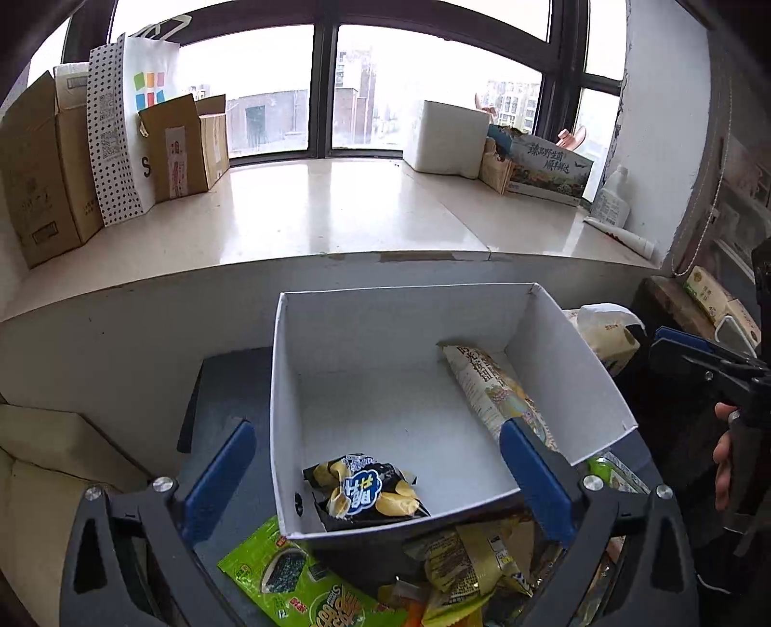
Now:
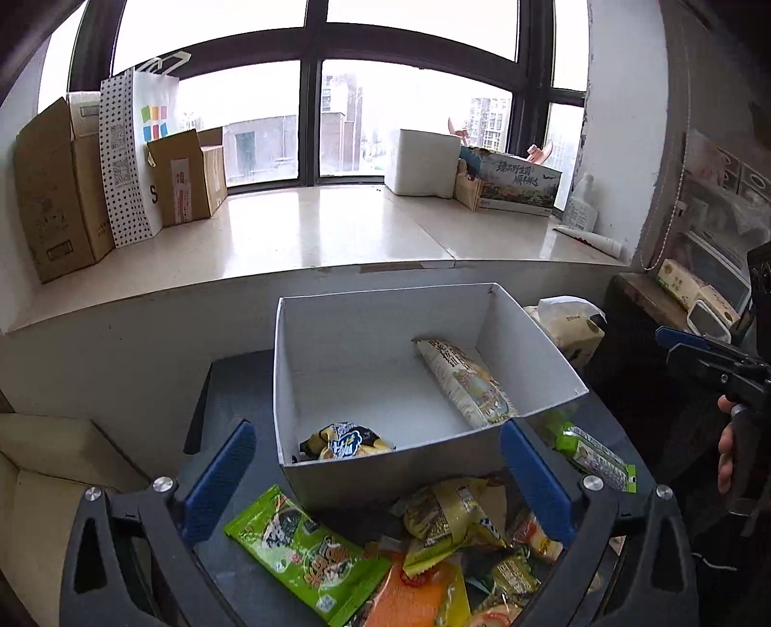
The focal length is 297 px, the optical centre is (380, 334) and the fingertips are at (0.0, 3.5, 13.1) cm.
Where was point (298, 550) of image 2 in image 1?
[303, 597]
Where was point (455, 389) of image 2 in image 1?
[486, 408]
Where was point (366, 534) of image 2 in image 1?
[379, 576]
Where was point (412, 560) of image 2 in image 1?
[433, 615]
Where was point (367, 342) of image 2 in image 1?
[385, 345]
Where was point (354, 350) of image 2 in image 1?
[369, 354]
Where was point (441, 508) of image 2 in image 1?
[470, 562]
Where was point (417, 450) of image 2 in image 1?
[455, 515]
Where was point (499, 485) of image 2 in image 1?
[528, 520]
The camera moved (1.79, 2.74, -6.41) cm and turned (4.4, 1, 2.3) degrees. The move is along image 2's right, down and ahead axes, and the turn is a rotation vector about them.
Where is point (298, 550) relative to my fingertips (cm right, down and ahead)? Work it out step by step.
In image 1: (303, 597)
Lens distortion: too large to triangulate
Estimated depth: about 20.2 cm
Right of the camera: about -7.2 cm
Down from the camera: about 18.9 cm
From the fingertips = (right, down, depth) - fingertips = (-7.2, 18.9, 20.2) - (0.0, 3.5, 13.1) = (-7.2, 15.4, 7.1) cm
Between the fingers? no
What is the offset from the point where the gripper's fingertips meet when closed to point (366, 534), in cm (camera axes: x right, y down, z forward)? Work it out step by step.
In image 1: (379, 576)
Lens distortion: too large to triangulate
Estimated depth: about 23.9 cm
Right of the camera: about -1.3 cm
Down from the camera: about 19.3 cm
From the fingertips = (right, down, depth) - fingertips = (-1.3, 19.3, 23.9) - (0.0, 3.5, 13.1) = (-1.3, 15.8, 10.8) cm
Between the fingers? no
